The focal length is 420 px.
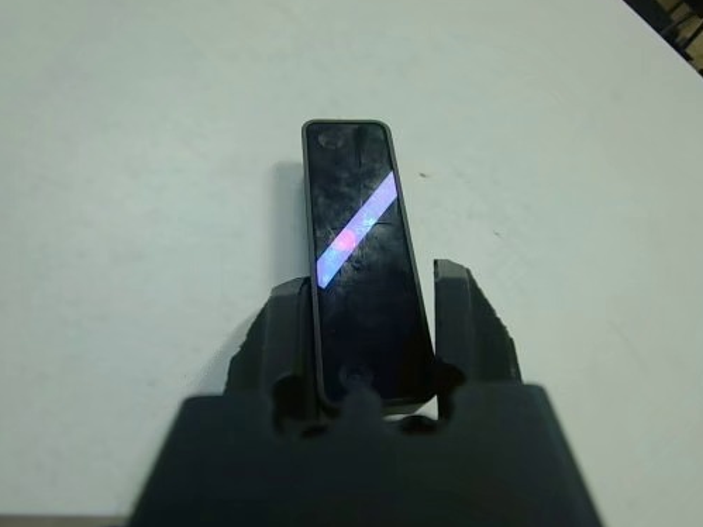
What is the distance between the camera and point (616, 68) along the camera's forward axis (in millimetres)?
254

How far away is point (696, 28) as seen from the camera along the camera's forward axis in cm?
181.1

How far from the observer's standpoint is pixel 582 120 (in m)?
0.215

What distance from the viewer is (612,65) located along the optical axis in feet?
0.830

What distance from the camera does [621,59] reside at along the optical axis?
0.261m

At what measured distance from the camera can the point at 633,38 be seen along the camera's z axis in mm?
284
